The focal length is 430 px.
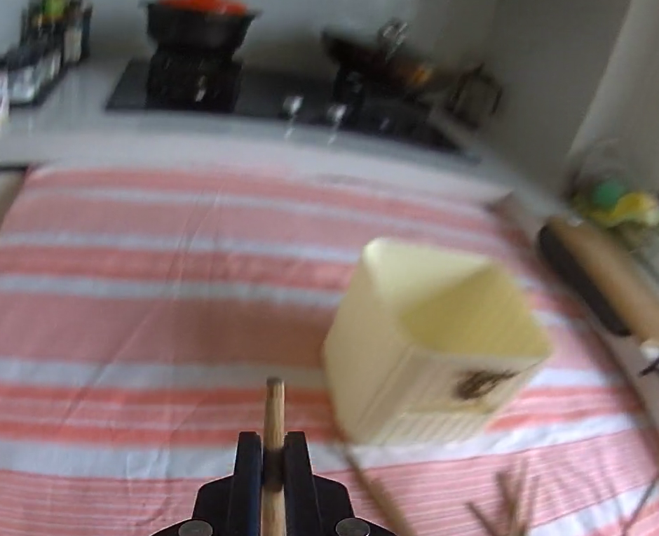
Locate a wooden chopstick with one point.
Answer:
[273, 410]

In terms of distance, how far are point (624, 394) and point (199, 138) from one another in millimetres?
756

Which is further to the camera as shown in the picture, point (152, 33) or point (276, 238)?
point (152, 33)

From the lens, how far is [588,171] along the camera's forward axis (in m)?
0.94

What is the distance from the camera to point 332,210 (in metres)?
0.65

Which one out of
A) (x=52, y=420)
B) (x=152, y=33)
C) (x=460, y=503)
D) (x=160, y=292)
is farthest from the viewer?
(x=152, y=33)

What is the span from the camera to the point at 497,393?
1.081ft

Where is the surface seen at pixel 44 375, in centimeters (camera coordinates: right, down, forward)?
(-23.6, 8.4, 29.6)

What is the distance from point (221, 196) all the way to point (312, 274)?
190mm

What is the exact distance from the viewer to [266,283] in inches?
18.66

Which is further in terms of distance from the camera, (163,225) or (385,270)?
(163,225)

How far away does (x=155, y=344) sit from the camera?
1.183 ft

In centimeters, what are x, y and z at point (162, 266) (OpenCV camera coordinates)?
(-17.9, -0.4, 44.3)

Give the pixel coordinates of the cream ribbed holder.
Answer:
(439, 340)

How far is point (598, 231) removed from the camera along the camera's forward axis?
0.86m

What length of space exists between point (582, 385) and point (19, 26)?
1.23 metres

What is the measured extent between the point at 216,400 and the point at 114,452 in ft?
0.32

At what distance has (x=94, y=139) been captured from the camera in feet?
1.83

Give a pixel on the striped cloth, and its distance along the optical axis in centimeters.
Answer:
[130, 319], 37.4 centimeters

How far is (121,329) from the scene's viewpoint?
362 millimetres
